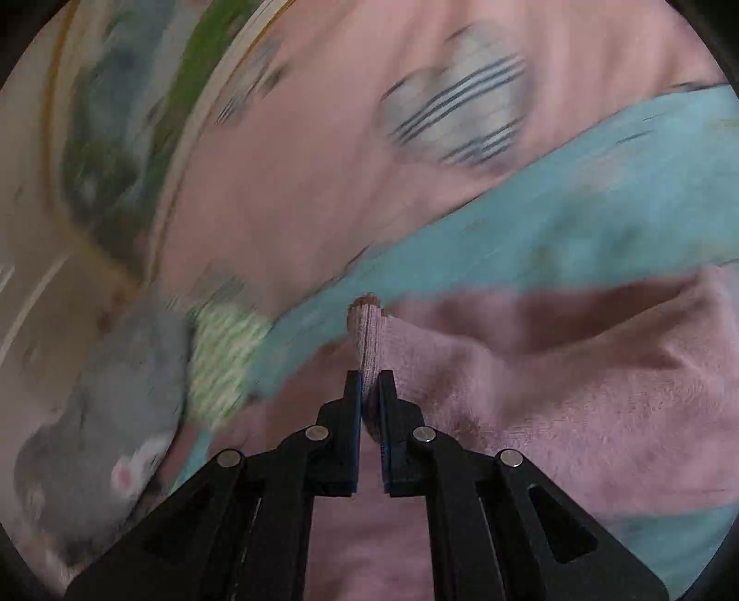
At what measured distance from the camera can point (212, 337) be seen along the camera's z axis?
2.101 feet

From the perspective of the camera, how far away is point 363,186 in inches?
14.43

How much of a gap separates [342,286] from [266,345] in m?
0.258

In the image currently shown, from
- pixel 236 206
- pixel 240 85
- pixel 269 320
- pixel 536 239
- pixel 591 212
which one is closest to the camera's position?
pixel 591 212

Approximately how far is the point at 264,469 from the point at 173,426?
72.7 centimetres

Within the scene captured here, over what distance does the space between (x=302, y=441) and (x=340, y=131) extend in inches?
14.09

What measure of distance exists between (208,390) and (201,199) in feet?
1.503

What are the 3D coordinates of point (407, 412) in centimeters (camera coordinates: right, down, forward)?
(1.3, 3.4, 8.9)

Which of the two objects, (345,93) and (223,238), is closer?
(345,93)

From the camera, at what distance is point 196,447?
0.597 m

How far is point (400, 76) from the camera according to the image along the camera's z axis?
0.839 ft

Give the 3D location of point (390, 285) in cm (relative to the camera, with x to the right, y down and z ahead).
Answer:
(2.9, -2.9, 37.7)

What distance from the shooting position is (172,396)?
1.901 ft

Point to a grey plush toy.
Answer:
(106,416)

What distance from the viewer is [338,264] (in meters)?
0.482

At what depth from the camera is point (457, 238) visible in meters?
0.320

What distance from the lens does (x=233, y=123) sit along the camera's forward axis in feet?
1.066

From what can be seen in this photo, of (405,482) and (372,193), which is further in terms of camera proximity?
(372,193)
